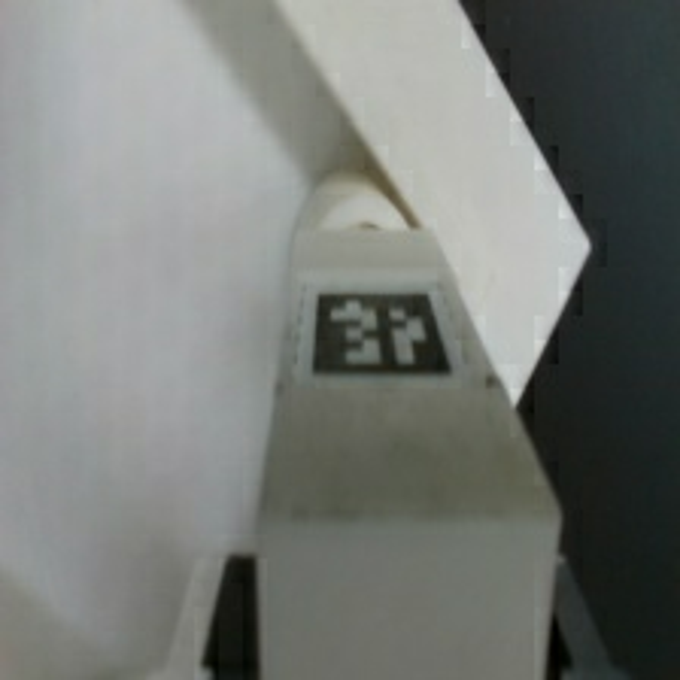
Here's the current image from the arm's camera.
<question>Which is further into the scene, the spot at <508, 289> or the spot at <153, 532>?</question>
<answer>the spot at <153, 532></answer>
<question>Estimate the camera's range to the spot at <496, 356>.</question>
<answer>13.3 centimeters</answer>
<question>What depth does the camera see the spot at <393, 168> at?</question>
<answer>11.8 centimeters</answer>
<question>Who's closer to the camera, the spot at <499, 186> or the spot at <578, 362>?</question>
<answer>the spot at <499, 186></answer>
<question>From where this photo was taken, how far away is the spot at <171, 274>?</question>
<answer>14.0 centimeters</answer>
